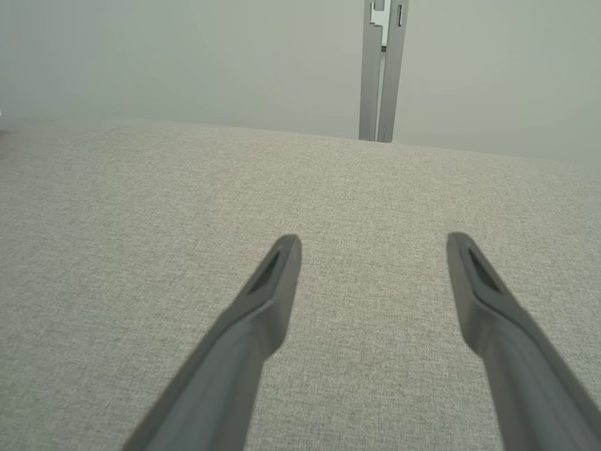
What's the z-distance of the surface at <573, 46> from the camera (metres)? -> 0.576 metres
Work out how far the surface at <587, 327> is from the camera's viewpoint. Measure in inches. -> 8.7 inches
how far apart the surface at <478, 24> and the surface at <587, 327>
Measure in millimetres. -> 593 millimetres
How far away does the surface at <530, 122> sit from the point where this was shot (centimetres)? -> 67.3 centimetres
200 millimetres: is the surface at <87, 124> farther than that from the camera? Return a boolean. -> true
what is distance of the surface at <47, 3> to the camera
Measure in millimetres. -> 800 millimetres
